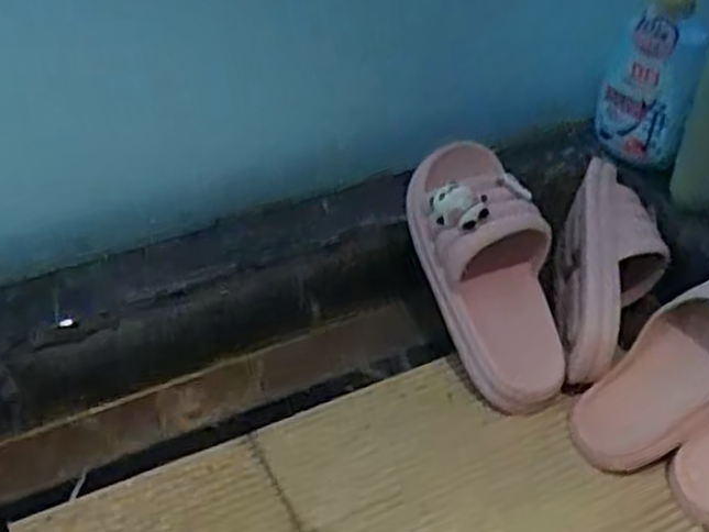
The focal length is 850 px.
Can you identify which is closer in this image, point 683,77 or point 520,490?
point 520,490

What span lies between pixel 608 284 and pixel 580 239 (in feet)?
0.190

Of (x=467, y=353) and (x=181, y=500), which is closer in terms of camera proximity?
(x=181, y=500)

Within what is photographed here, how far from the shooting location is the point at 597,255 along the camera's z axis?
731mm

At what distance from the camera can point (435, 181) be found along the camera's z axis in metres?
0.755

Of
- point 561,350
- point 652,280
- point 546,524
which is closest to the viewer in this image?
point 546,524

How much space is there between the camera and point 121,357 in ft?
2.348

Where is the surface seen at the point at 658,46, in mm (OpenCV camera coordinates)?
(278, -200, 770)

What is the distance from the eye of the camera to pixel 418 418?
71.4 cm

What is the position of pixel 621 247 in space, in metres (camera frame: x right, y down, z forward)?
(0.232, -0.016, 0.734)

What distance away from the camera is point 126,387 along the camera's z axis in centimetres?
73.5

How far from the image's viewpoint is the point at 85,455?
2.284 ft

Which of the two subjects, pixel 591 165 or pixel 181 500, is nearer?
pixel 181 500

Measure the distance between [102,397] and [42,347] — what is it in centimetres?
8.0

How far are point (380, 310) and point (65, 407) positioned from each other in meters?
0.289

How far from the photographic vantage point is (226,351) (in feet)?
2.490

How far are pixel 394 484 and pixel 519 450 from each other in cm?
10.9

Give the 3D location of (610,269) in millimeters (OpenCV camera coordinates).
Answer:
(221, 3, 727)

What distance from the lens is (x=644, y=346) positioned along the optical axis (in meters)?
0.708

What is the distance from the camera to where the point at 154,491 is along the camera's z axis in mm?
661

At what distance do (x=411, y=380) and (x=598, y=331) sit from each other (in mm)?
165

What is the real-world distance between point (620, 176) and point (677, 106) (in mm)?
86

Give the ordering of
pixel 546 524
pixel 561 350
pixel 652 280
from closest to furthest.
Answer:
1. pixel 546 524
2. pixel 561 350
3. pixel 652 280
